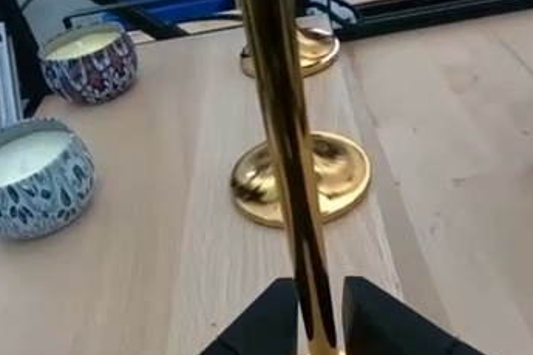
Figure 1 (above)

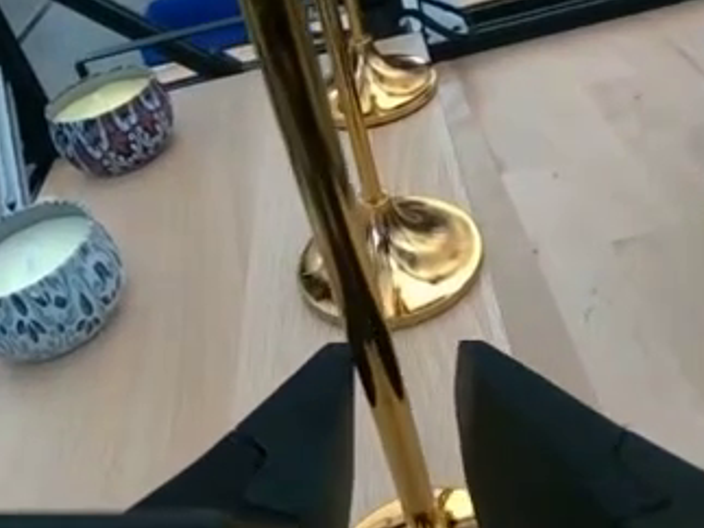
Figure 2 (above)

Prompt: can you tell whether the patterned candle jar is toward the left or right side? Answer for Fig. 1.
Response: Left.

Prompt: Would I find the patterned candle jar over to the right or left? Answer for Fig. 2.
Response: Left.

